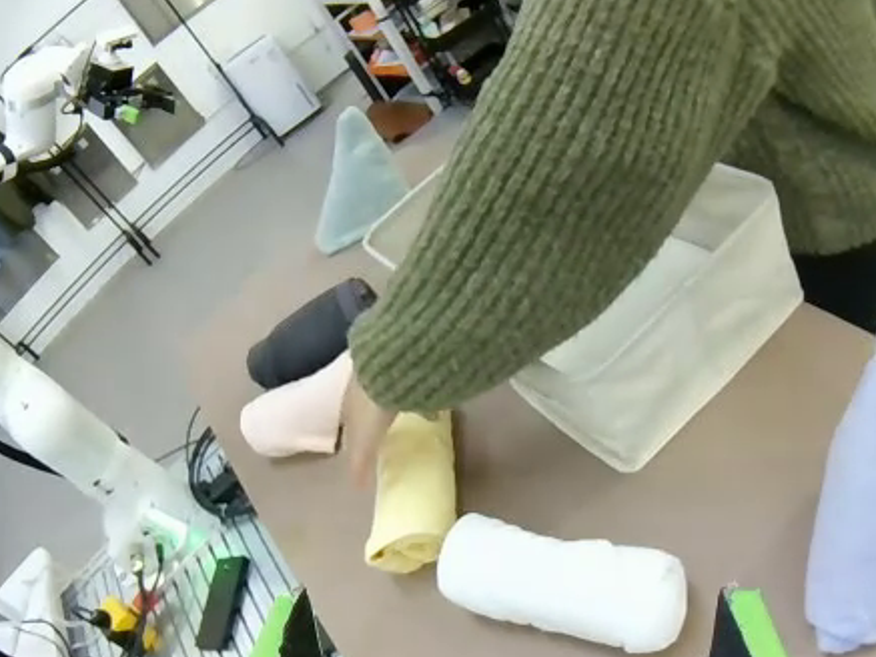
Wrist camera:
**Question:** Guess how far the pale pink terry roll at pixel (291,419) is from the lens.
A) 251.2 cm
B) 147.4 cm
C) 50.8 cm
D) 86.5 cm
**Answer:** D)

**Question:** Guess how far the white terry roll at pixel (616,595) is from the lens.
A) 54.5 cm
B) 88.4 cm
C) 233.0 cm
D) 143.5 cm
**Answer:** A)

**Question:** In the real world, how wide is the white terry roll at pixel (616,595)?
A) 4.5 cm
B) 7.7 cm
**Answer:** B)

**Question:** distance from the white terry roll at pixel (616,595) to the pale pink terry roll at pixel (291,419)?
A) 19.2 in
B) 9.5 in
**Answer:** A)

